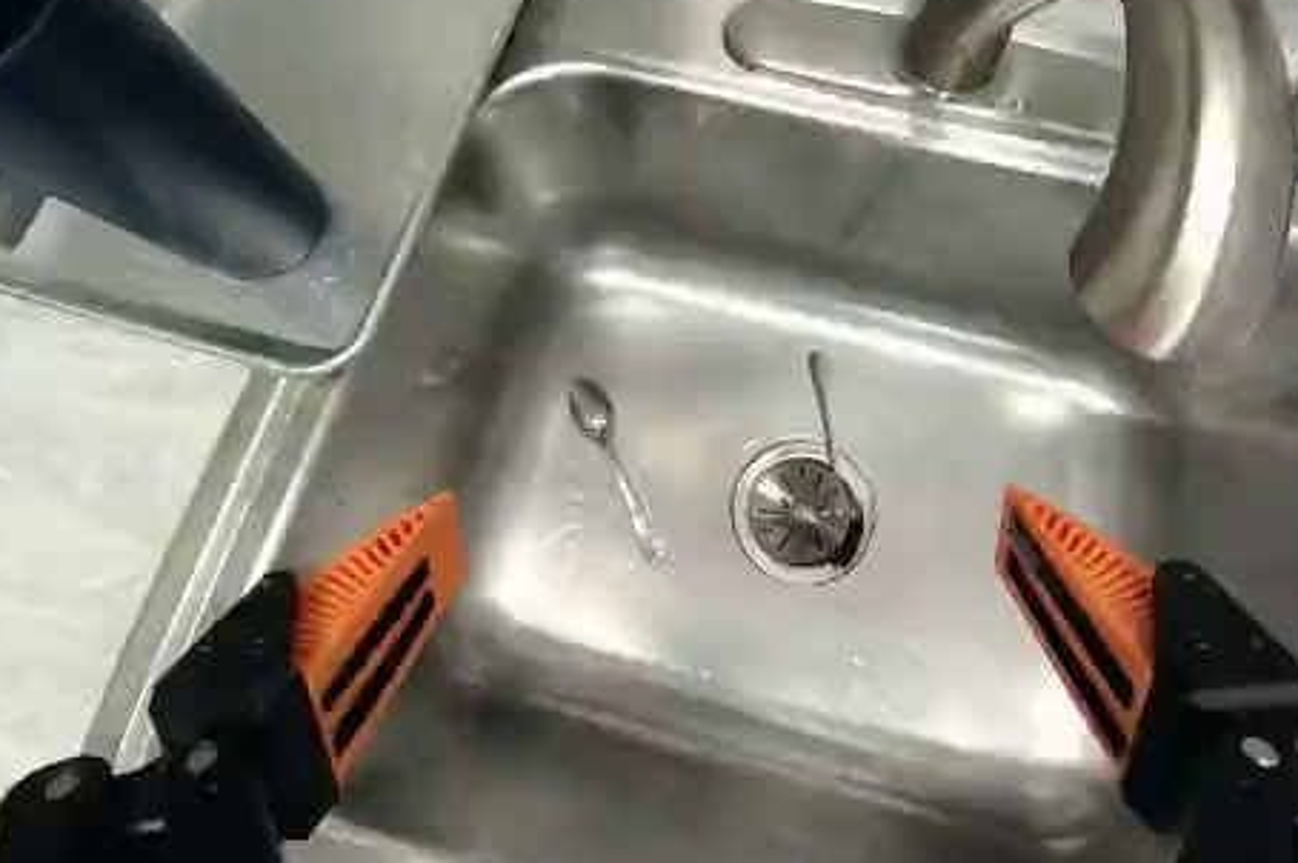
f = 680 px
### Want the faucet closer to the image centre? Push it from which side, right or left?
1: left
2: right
2

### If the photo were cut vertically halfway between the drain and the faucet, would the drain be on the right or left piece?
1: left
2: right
1

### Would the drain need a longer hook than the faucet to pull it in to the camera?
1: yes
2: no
1

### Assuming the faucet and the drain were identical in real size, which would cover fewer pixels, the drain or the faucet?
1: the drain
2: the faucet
1

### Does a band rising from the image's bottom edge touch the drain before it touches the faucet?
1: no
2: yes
2

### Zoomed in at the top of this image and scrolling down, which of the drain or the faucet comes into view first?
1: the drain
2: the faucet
2

